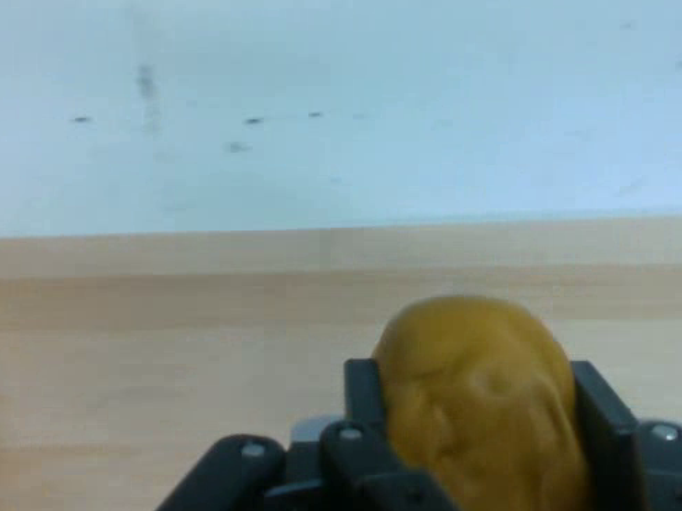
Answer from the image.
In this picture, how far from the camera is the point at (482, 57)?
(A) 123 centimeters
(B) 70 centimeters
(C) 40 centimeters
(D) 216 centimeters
C
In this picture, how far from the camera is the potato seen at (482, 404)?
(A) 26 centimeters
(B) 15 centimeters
B
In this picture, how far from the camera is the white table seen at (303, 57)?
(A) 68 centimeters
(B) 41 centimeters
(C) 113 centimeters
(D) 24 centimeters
B
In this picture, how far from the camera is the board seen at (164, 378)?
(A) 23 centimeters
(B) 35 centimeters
B
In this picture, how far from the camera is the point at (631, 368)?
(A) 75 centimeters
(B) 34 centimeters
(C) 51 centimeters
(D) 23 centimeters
B
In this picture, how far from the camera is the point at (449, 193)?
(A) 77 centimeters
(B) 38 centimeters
B
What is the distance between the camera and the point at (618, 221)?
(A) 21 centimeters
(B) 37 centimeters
B
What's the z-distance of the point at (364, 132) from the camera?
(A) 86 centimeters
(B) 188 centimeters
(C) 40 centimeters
C
